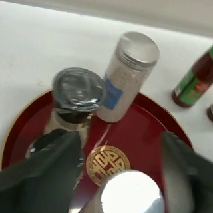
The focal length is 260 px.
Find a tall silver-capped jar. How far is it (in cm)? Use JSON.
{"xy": [127, 72], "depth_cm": 34.7}
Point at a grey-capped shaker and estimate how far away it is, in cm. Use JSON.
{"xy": [76, 95], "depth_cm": 28.4}
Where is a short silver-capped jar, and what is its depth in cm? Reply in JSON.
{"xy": [120, 212], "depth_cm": 21.1}
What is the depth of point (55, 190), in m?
0.093
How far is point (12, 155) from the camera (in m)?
0.351
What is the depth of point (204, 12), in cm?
68.9
